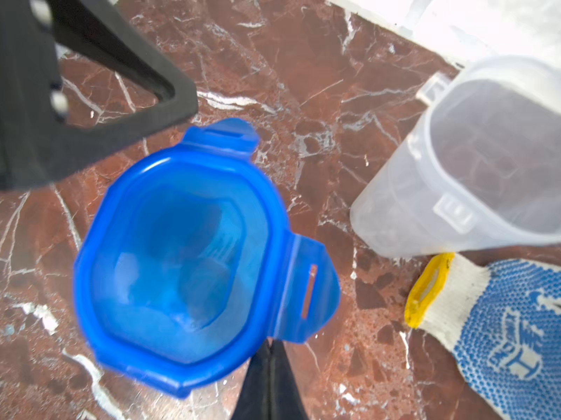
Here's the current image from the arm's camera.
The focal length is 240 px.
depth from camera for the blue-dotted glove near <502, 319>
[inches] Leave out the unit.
8.4
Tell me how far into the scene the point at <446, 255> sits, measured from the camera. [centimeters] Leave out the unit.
21.9
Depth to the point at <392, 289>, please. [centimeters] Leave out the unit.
22.5
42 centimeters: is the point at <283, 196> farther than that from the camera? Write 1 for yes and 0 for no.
0
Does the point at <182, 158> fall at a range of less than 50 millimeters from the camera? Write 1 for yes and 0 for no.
0
